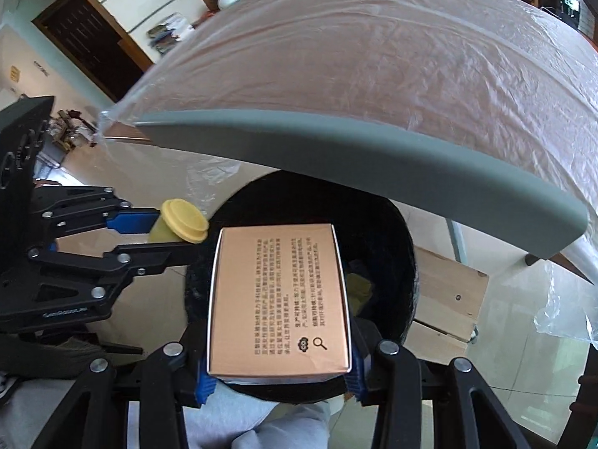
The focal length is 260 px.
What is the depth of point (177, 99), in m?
0.196
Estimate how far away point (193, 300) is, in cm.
24.5
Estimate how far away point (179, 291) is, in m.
1.142
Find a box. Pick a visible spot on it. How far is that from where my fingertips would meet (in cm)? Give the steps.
Where the fingertips would meet: pixel (284, 309), depth ≈ 12.9 cm
Box: pixel (277, 300), depth ≈ 7.6 cm
Ahead = object depth - fingertip depth = 7.6 - 12.9 = -5.3 cm
Right of the fingertips ≈ -0.2 cm
Down from the fingertips ≈ -1.8 cm
Distance = sqrt(ahead^2 + right^2 + down^2) = sqrt((-5.3)^2 + (-0.2)^2 + (-1.8)^2) = 5.6 cm
